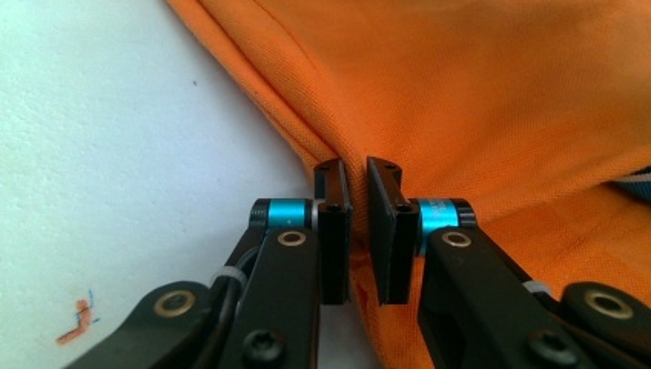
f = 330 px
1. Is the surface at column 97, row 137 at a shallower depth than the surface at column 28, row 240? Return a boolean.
False
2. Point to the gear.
Can't see any gear.
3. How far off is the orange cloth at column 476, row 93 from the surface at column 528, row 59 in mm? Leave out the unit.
41
